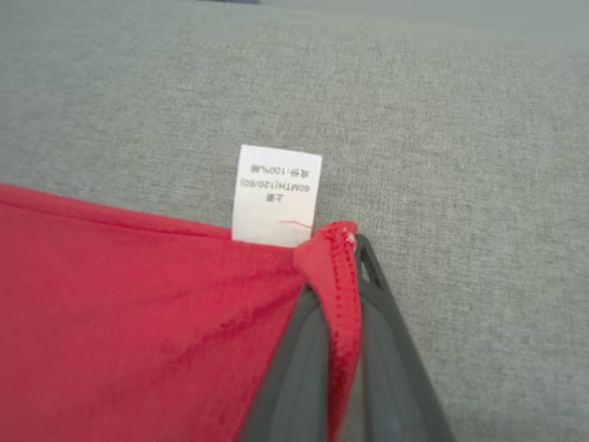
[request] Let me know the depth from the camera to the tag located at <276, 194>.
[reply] Approximately 4.2 in
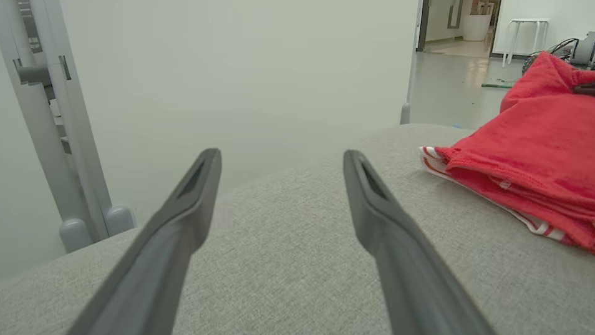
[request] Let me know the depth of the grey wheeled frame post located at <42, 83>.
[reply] Approximately 16.2 in
